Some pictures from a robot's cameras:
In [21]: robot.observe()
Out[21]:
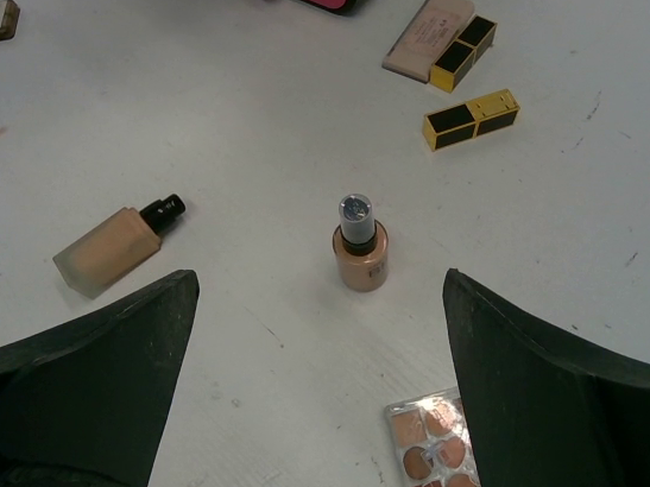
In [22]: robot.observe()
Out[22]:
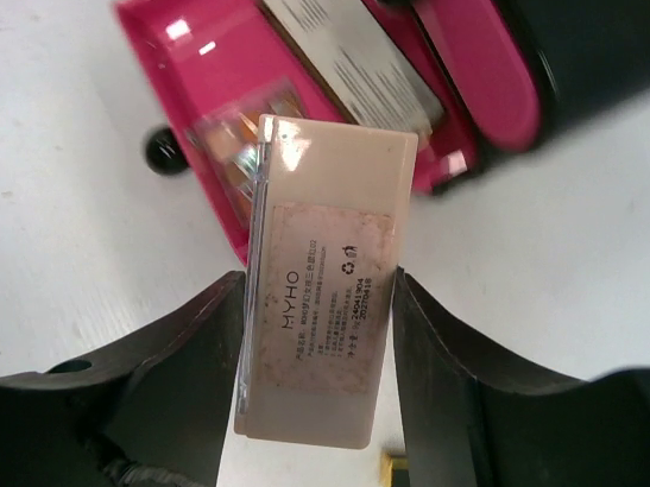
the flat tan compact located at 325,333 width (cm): 4
